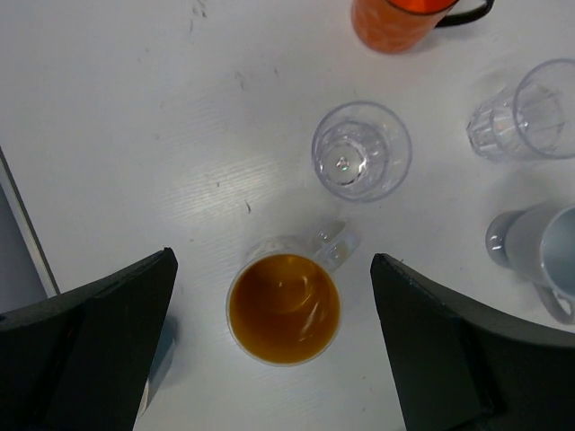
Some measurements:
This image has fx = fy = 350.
With the surface at (x=497, y=119) set to zero depth, the surface at (x=221, y=289) sits at 5.4 centimetres.
The image puts the surface at (x=204, y=356) at a depth of 37.8 centimetres.
Taking depth into account, the surface at (x=411, y=241) and the surface at (x=204, y=356) are 25.6 centimetres apart.
The image puts the surface at (x=570, y=311) at a depth of 35.5 centimetres.
